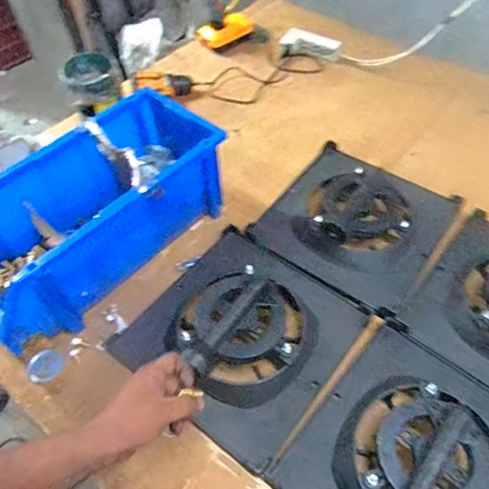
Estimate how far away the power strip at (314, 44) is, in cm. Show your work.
Edges: (279, 42), (341, 46)
Actual size ≈ 16.2 cm
Size in pixels = √((341 - 279)² + (46 - 42)²) = 62 px
Focal length ≈ 440 px
Depth = focal length × actual size / size in pixels = 440 × 16.2 / 62 = 115.0 cm
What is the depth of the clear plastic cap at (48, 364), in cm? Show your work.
Edges: (26, 366), (64, 366)
Actual size ≈ 5.8 cm
Size in pixels = 64 - 26 = 38 px
Depth = focal length × actual size / size in pixels = 440 × 5.8 / 38 = 67.2 cm
